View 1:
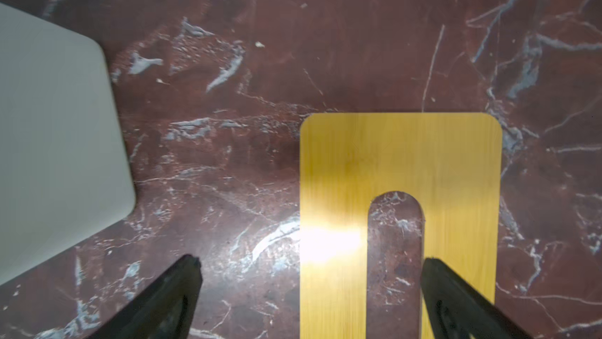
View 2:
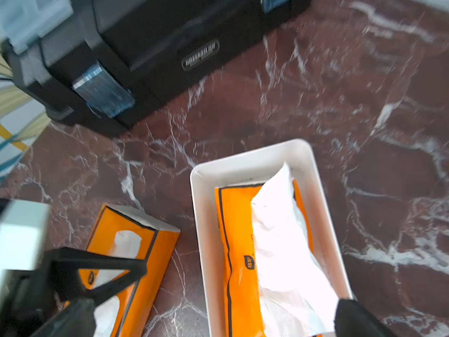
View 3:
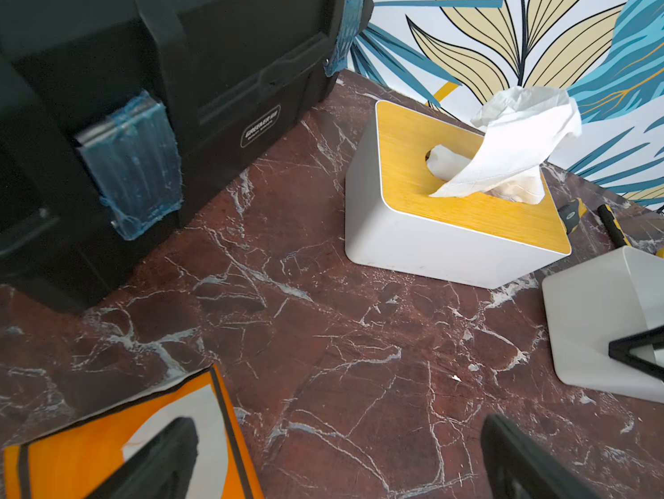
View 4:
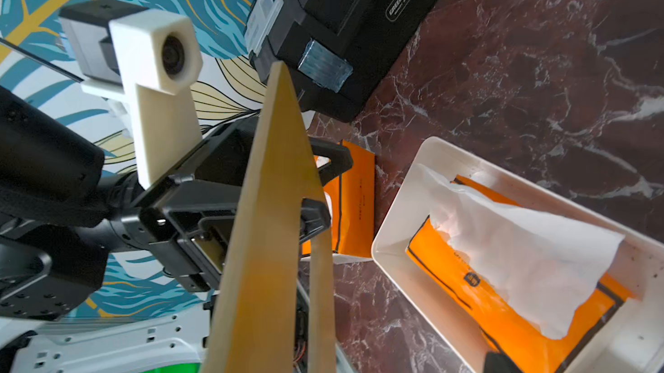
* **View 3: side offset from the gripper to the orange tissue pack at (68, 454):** left: 11.8 centimetres
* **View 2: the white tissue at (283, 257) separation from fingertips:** 16.2 centimetres
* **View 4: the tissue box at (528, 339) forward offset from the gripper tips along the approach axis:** 8.2 centimetres
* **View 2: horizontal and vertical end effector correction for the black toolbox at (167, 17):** left: 5.3 centimetres / up: 9.6 centimetres
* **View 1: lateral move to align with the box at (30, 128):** left: 14.2 centimetres
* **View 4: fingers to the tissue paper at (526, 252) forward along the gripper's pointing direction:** 11.5 centimetres
